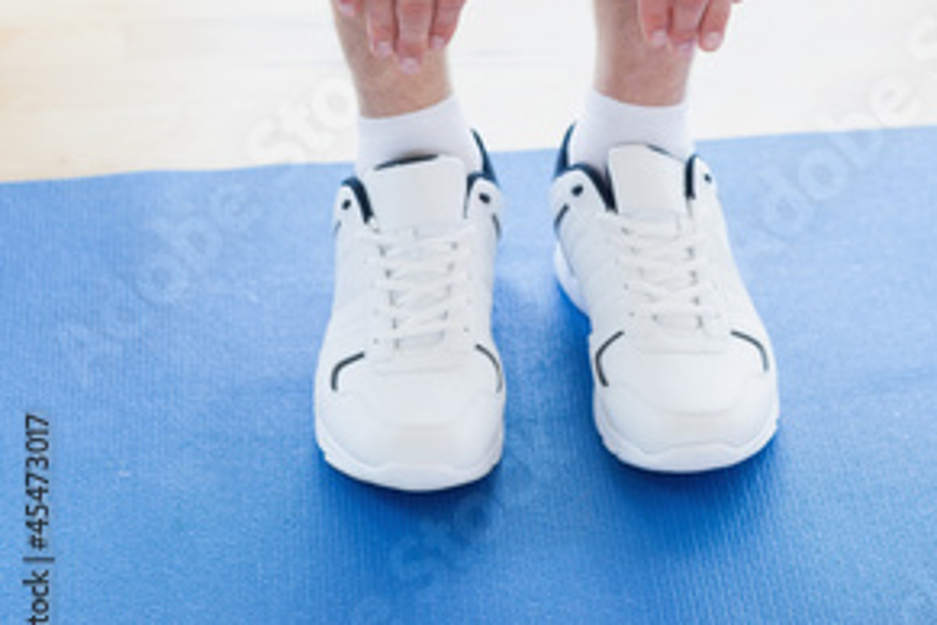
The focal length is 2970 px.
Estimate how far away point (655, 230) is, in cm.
184.2
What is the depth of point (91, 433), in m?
1.76
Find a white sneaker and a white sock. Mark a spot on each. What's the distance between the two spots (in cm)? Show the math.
White sneaker: at (413, 326), depth ≈ 178.2 cm
White sock: at (416, 136), depth ≈ 185.9 cm
Offset across the image ≈ 10.9 cm
Depth offset = 185.9 - 178.2 = 7.7 cm
Total distance = √(offset across the image² + depth offset²) = √(10.9² + 7.7²) = 13.3 cm
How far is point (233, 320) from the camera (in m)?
1.85
